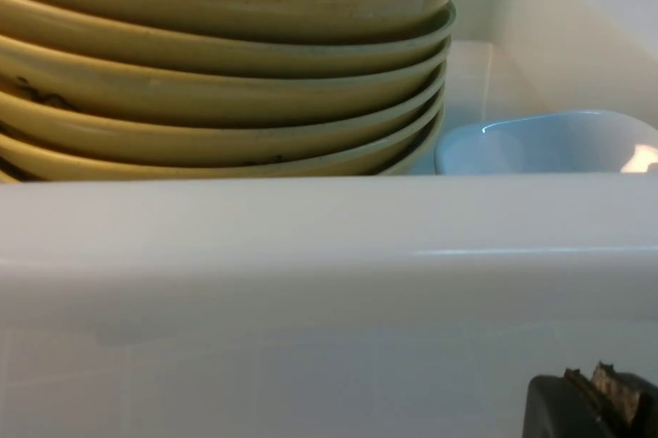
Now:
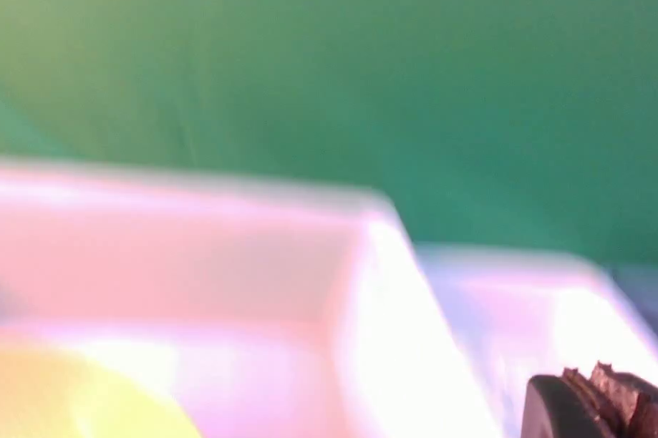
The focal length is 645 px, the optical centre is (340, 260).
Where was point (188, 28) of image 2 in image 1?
out of view
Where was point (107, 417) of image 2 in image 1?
out of view
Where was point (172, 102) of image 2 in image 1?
out of view
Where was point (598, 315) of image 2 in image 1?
out of view
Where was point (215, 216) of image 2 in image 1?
out of view
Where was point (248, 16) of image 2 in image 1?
out of view
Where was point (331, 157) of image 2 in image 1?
out of view
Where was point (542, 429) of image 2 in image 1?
on the gripper
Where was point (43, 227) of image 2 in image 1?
out of view
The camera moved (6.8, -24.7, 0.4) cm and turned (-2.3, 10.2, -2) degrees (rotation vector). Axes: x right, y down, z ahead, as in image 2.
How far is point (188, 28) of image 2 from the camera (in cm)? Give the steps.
Same point in image 1: out of view, so can't triangulate
Depth by eye ≈ 45.2 cm
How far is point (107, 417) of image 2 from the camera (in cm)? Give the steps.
Same point in image 1: out of view, so can't triangulate
Depth by eye ≈ 31.4 cm
